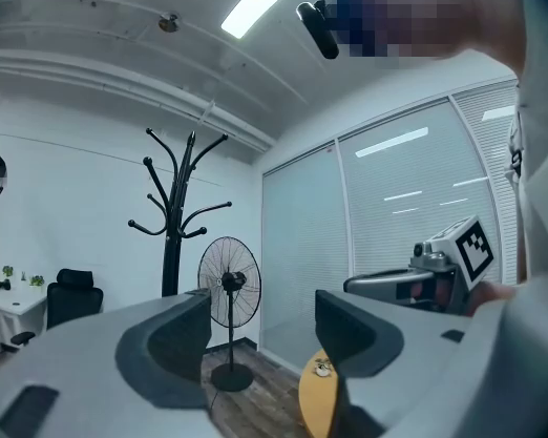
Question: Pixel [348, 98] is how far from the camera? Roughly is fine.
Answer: Its depth is about 1.4 meters.

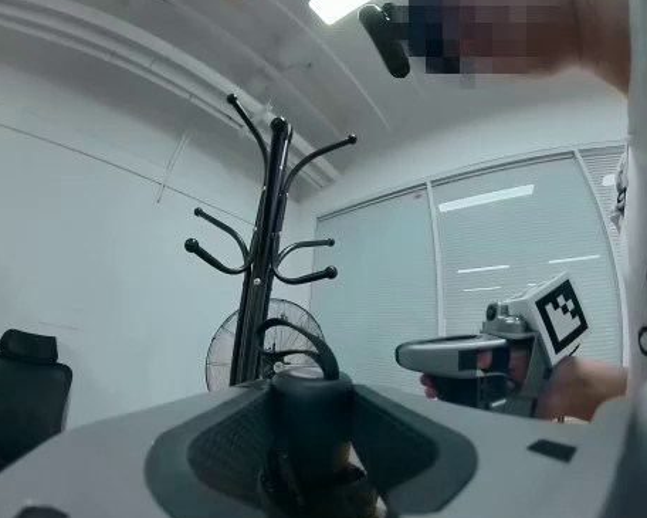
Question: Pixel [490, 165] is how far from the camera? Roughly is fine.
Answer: Its depth is about 1.3 meters.

